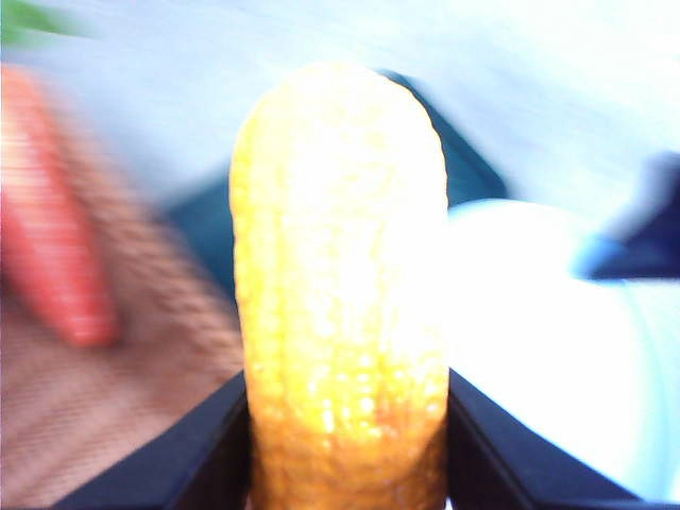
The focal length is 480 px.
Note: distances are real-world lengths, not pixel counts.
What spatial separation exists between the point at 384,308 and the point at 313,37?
1.269 ft

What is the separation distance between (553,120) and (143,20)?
0.374 metres

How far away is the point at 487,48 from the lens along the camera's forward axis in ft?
1.591

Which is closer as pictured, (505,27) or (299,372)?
(299,372)

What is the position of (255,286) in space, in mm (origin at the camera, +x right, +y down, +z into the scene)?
(-16, 5, 86)

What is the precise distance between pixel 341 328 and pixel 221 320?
0.165 metres

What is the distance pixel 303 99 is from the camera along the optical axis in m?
0.089

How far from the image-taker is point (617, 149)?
49.2cm

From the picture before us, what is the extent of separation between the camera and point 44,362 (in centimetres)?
24.7

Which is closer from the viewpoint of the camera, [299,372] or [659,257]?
[299,372]

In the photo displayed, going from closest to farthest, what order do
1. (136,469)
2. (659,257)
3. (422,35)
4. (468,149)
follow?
(136,469), (659,257), (468,149), (422,35)

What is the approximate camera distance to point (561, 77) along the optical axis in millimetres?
507

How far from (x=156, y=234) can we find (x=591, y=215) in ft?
1.236

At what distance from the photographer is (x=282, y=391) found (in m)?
0.083

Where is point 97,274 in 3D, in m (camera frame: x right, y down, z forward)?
(-0.131, 0.010, 0.254)

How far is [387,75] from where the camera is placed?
42.5 centimetres

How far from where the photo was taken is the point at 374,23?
446 millimetres

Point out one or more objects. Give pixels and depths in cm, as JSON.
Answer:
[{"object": "red-orange carrot", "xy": [54, 234], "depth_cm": 23.9}, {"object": "corn", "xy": [340, 288], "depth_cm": 8.1}]
